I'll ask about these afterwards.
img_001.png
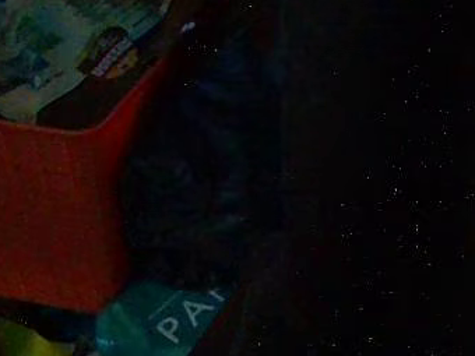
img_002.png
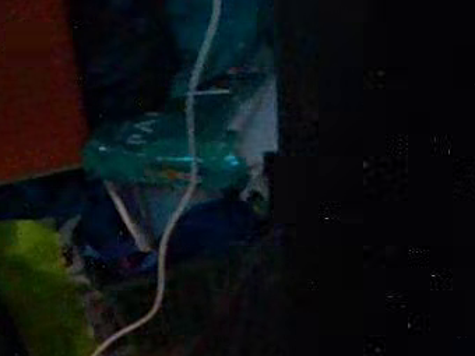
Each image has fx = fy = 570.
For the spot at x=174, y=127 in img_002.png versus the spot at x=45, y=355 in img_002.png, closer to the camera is the spot at x=174, y=127 in img_002.png.
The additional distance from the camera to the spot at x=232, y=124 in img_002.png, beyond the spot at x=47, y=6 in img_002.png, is 124mm.
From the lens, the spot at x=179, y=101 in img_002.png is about 771mm away.
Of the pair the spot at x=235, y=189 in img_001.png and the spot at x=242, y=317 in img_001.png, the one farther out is the spot at x=235, y=189 in img_001.png.
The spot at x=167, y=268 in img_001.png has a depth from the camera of 492mm.
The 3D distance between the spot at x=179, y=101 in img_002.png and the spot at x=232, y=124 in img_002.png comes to 93mm.
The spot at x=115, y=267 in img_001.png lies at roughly 476mm from the camera.
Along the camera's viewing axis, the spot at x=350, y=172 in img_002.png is 57mm out.
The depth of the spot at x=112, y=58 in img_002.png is 686mm.
